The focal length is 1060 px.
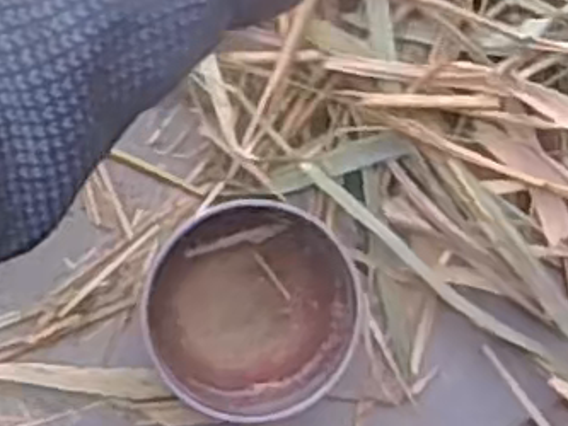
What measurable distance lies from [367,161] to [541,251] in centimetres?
15.4

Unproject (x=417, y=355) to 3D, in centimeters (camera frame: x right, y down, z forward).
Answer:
(10.8, 11.5, 86.3)

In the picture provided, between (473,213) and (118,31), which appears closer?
(118,31)

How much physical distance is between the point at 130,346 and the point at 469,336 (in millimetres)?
272

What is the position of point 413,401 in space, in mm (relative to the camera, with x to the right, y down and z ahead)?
(106, 154, 872)

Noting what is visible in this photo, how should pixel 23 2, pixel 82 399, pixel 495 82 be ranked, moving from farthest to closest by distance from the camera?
pixel 82 399 → pixel 495 82 → pixel 23 2

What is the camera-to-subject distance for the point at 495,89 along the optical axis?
2.521 ft

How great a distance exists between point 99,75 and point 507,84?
1.690ft

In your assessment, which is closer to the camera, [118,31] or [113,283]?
[118,31]

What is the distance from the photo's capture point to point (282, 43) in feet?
2.570

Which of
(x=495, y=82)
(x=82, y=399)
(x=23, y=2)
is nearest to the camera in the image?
(x=23, y=2)

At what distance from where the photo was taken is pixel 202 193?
83.8 cm

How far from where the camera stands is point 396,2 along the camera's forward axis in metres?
0.775

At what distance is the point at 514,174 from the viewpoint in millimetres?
793

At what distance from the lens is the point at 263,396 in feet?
2.681

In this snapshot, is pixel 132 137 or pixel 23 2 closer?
pixel 23 2

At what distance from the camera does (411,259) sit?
0.851 meters

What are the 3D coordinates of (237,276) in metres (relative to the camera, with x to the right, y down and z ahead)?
(-0.036, 0.050, 0.827)

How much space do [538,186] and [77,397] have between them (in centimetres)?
39.5

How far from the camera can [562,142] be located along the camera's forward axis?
845 millimetres

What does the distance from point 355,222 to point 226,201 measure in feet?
0.338

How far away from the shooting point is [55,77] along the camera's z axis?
0.959ft

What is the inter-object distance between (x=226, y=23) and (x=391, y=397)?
1.970 feet
